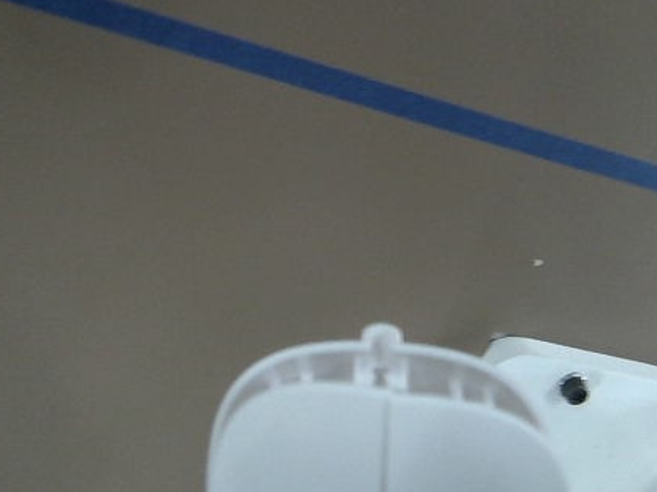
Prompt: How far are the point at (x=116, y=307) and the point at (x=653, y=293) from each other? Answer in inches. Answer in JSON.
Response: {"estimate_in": 8.9}

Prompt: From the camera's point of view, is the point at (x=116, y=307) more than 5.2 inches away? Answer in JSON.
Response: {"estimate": true}

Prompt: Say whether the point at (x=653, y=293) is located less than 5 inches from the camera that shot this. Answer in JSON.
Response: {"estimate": false}

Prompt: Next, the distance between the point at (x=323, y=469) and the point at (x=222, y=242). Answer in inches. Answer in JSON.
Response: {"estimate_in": 6.7}

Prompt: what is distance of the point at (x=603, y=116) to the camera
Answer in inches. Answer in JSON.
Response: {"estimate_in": 11.1}

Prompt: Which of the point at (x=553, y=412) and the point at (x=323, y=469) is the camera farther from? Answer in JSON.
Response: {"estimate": "point at (x=553, y=412)"}

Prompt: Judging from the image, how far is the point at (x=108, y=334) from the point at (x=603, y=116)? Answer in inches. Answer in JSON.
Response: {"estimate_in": 8.4}

